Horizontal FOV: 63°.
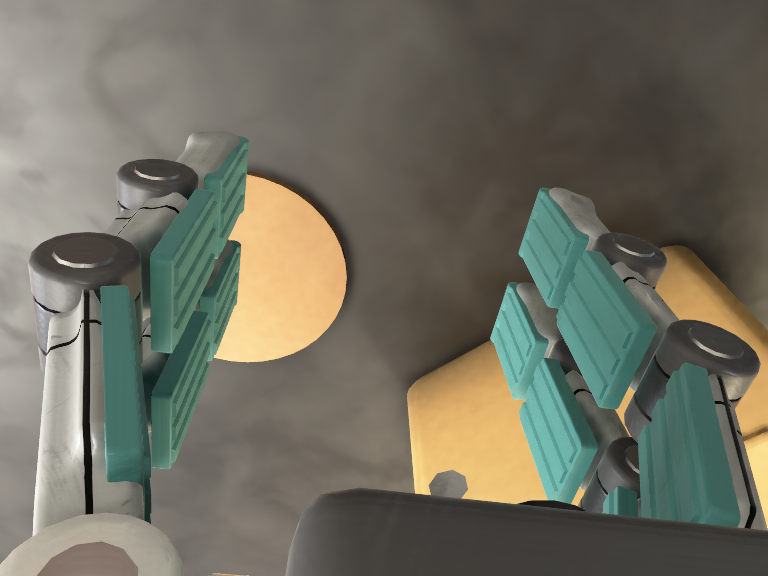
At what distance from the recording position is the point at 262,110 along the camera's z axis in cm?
22.7

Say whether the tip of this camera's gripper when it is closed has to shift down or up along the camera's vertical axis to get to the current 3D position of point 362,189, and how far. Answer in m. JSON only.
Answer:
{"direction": "up", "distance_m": 0.036}

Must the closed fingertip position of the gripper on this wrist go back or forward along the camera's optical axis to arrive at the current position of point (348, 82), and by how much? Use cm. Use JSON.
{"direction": "forward", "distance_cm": 7.2}

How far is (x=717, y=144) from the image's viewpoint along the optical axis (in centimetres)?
23.7

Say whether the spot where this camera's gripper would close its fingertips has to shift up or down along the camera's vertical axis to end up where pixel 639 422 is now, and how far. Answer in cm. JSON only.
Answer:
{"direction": "down", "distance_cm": 2.5}

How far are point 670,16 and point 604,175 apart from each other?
0.059 meters

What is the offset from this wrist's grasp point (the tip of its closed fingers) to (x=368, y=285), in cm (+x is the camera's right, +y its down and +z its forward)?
(-0.6, 0.1, 11.6)

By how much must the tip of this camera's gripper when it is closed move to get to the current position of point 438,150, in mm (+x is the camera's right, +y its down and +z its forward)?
(21, -50, 86)

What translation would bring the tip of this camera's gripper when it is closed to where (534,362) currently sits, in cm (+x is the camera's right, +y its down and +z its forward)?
(3.7, 2.0, 0.1)

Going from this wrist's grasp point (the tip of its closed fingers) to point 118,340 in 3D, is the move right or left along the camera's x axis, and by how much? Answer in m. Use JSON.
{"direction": "left", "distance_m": 0.032}

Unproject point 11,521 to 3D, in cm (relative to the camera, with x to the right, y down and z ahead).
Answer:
(-20.3, 12.7, 33.8)

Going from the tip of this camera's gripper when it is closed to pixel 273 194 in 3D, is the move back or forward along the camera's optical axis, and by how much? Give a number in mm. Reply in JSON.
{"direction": "forward", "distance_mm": 89}

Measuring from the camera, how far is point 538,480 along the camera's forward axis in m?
0.208

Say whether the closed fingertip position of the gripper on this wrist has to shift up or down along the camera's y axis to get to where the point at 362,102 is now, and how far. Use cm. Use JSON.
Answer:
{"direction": "up", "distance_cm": 6.5}

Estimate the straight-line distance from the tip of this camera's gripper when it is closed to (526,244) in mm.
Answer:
39

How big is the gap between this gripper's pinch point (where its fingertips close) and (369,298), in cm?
12.0

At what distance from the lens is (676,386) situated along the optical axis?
94mm

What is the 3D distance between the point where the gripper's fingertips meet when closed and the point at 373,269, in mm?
113

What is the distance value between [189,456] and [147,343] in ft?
0.705

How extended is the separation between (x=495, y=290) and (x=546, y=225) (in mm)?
122
